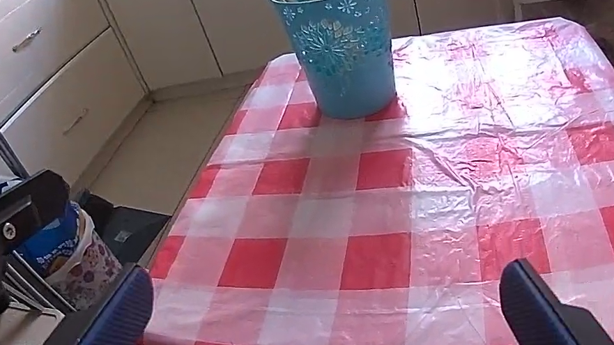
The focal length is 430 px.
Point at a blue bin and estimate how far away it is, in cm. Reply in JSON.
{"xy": [337, 32], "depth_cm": 43.1}
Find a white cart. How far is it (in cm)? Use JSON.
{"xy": [604, 1], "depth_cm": 93.2}
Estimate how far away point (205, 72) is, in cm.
157.8
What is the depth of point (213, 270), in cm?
37.2
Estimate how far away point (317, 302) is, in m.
0.320
